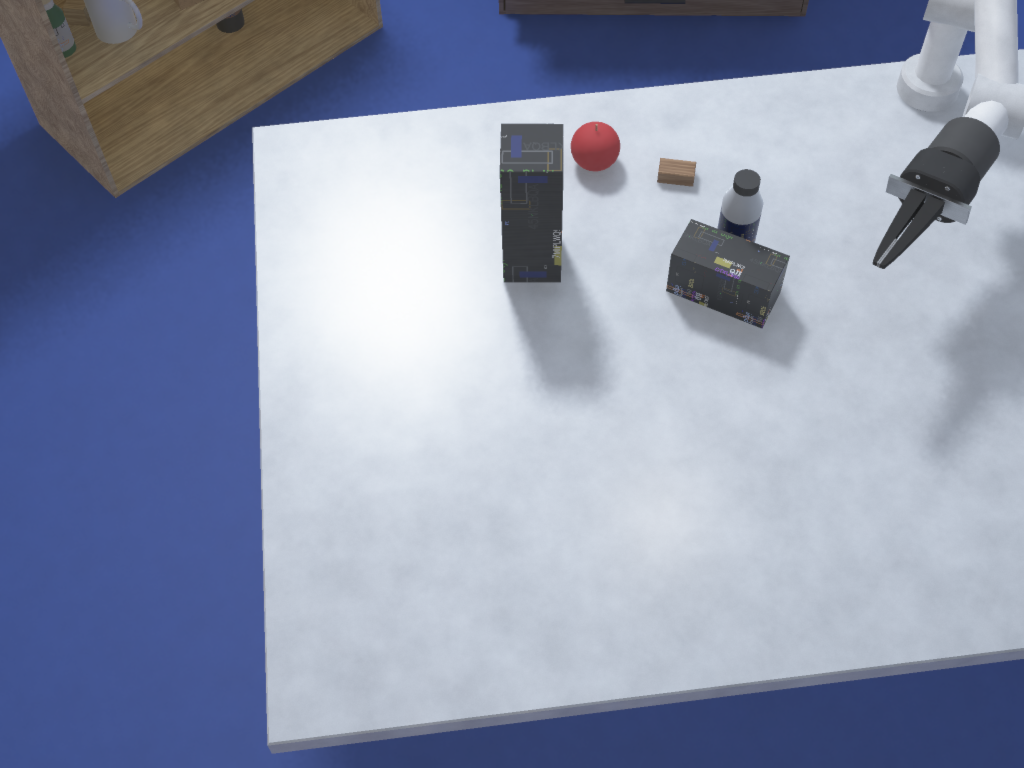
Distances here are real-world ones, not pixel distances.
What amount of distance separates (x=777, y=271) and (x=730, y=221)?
8.5 cm

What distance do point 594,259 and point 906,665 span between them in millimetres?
595

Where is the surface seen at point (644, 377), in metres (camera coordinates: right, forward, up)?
(0.152, 1.523, 0.007)

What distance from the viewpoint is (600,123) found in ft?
5.452

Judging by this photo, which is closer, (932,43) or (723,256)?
(723,256)

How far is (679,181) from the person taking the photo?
1.670 meters

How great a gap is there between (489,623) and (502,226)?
0.449 meters

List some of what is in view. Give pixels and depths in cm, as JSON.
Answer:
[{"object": "block", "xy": [676, 172], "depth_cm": 166.2}, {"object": "bottle", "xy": [742, 206], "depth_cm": 152.3}]

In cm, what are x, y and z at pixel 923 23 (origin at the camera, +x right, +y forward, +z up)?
(87.1, 281.3, 76.3)

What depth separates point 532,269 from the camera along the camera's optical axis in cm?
157.5

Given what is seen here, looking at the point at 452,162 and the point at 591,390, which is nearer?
the point at 591,390

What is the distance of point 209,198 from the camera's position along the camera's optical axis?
258.4cm

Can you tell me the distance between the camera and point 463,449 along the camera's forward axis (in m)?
1.475

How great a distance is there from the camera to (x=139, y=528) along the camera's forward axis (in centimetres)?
220.1

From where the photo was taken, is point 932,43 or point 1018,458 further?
point 932,43

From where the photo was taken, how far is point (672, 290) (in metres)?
1.580

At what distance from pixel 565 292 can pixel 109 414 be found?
1.073 meters

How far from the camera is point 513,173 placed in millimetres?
1433
